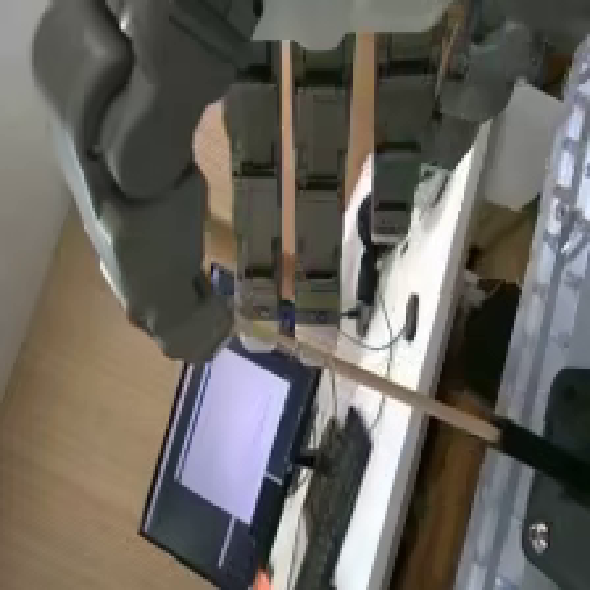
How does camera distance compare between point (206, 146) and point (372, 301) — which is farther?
point (206, 146)

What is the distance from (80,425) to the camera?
2.453 m

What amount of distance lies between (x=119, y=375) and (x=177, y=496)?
189.4 cm

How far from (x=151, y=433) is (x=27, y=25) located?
1917mm

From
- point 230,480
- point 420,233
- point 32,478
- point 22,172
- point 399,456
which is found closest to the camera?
point 399,456

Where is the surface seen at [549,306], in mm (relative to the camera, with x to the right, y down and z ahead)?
(147, 6, 210)

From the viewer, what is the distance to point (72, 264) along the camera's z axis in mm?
2548

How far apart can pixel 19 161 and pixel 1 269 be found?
49.5cm

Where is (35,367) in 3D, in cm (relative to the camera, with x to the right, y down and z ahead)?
(-181.3, 38.4, 246.3)

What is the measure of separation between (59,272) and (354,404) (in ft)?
8.311

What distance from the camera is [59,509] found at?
2394 millimetres

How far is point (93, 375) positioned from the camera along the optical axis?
2.492 meters

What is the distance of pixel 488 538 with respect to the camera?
19.7cm

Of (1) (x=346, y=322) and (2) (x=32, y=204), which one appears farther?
(2) (x=32, y=204)

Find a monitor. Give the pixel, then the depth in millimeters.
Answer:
(235,441), 860 millimeters

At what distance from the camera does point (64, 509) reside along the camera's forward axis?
2.396 m

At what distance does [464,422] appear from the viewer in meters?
0.153

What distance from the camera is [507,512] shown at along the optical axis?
0.638 feet

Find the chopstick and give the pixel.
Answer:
[383, 383]
